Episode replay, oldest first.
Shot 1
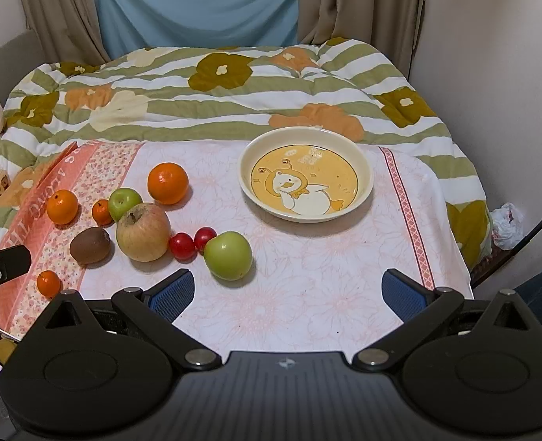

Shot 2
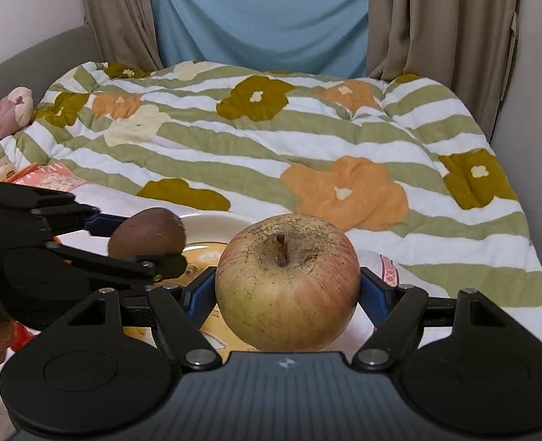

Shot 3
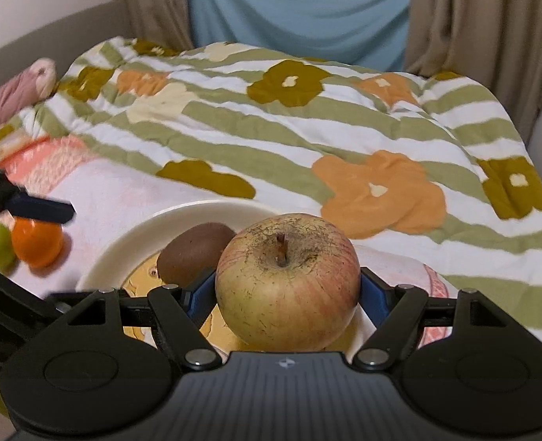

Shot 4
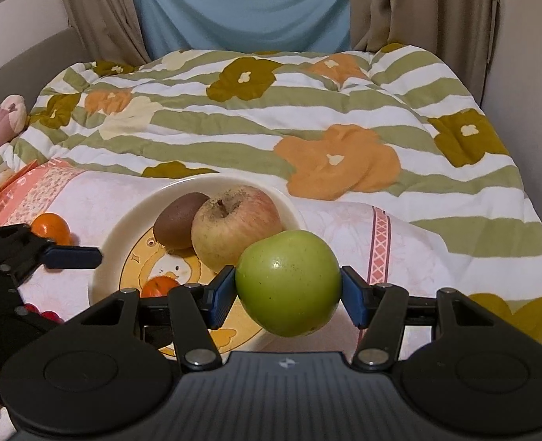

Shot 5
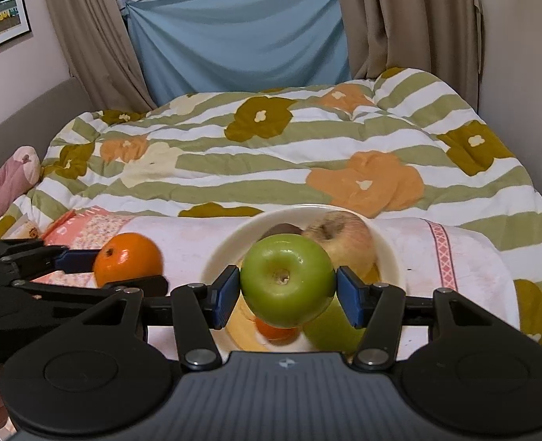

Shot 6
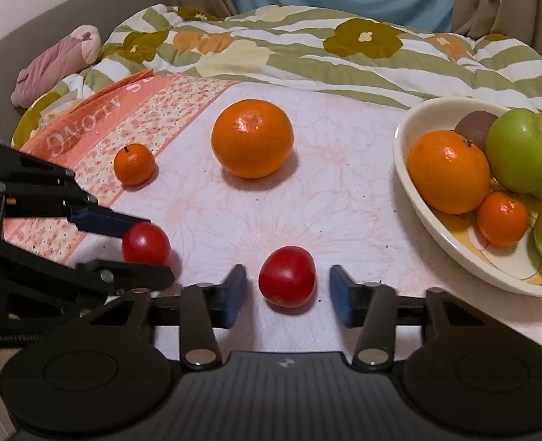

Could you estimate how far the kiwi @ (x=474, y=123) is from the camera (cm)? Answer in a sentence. Seen from the camera, the kiwi @ (x=474, y=123) lies at a depth of 18.5 cm.
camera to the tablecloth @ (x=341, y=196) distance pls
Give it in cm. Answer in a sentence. The tablecloth @ (x=341, y=196) sits 20.7 cm from the camera.
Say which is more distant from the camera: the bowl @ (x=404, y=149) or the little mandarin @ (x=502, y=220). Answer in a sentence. Between the little mandarin @ (x=502, y=220) and the bowl @ (x=404, y=149), the one that lies farther from the camera is the bowl.
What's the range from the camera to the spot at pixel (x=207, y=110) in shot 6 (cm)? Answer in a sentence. The z-distance from the camera to the spot at pixel (x=207, y=110) in shot 6 is 30.7 cm.
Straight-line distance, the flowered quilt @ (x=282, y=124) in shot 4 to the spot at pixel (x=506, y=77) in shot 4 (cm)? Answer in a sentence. A string stretched from the flowered quilt @ (x=282, y=124) in shot 4 to the spot at pixel (x=506, y=77) in shot 4 would measure 91.5 cm.
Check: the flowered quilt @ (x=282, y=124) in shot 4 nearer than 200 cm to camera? yes
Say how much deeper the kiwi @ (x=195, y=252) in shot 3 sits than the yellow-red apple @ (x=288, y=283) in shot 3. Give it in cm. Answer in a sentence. Seen from the camera, the kiwi @ (x=195, y=252) in shot 3 lies further off than the yellow-red apple @ (x=288, y=283) in shot 3 by about 9.2 cm.
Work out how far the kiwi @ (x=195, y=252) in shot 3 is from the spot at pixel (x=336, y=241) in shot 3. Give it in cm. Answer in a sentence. Measured in 3D, the distance from the kiwi @ (x=195, y=252) in shot 3 to the spot at pixel (x=336, y=241) in shot 3 is 11.2 cm.
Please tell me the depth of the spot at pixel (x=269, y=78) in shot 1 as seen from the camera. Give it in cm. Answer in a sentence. The spot at pixel (x=269, y=78) in shot 1 lies at roughly 93.3 cm from the camera.
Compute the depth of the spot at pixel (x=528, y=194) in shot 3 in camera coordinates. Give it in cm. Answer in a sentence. The z-distance from the camera to the spot at pixel (x=528, y=194) in shot 3 is 46.2 cm.
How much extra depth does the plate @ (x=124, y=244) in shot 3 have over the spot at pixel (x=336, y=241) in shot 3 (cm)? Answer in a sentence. The offset in depth of the plate @ (x=124, y=244) in shot 3 relative to the spot at pixel (x=336, y=241) in shot 3 is 9.9 cm.
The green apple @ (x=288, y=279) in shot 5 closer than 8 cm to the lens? no
